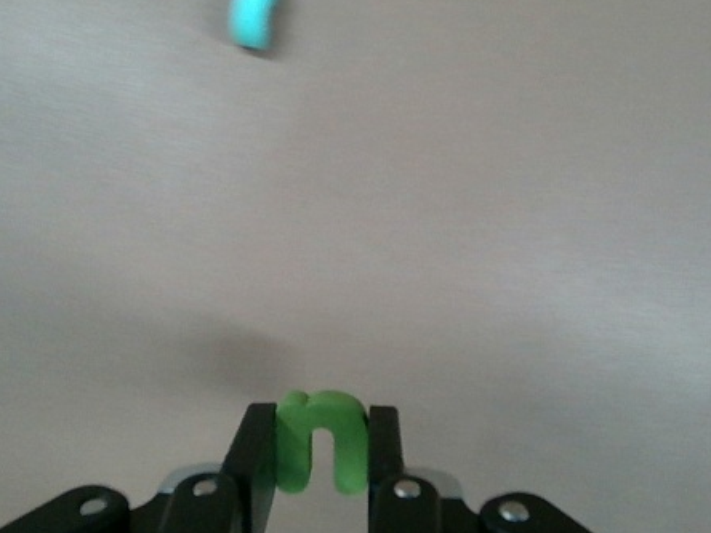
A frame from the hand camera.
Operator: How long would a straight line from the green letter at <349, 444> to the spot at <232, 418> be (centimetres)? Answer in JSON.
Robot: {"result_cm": 6}
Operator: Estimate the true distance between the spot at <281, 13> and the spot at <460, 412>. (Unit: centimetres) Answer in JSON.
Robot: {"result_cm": 14}
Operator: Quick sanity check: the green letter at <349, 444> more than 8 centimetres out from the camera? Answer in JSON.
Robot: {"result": true}
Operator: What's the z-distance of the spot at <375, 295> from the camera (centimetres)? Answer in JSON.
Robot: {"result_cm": 21}
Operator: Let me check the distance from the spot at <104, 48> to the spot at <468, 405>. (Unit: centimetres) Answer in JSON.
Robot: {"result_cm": 17}
